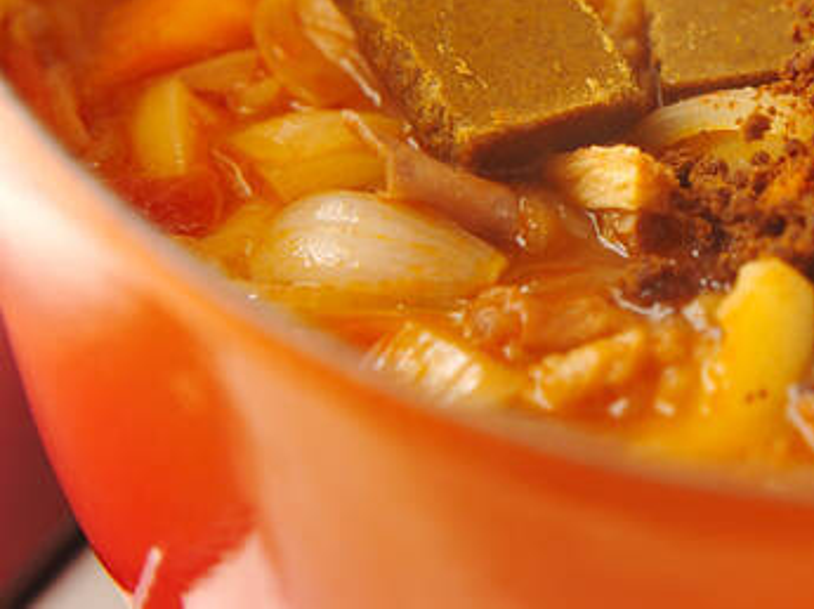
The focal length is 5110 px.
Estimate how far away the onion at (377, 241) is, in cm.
63.5
